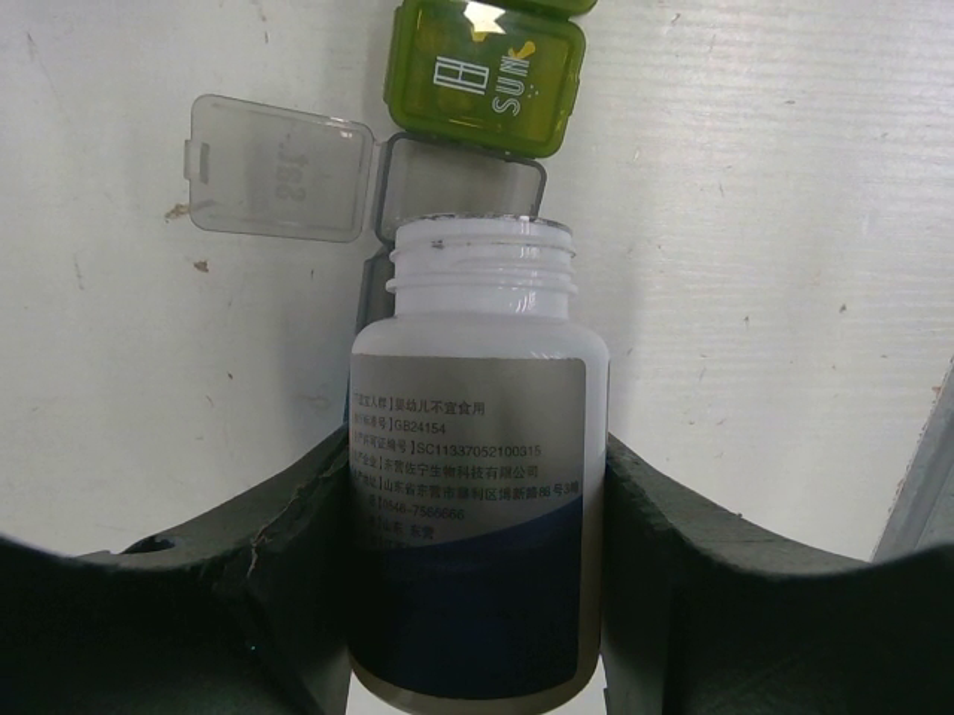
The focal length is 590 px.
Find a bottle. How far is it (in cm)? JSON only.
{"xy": [479, 388], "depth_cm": 9.4}
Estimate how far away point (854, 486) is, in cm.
20.3
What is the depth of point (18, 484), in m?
0.200
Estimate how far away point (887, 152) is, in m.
0.157
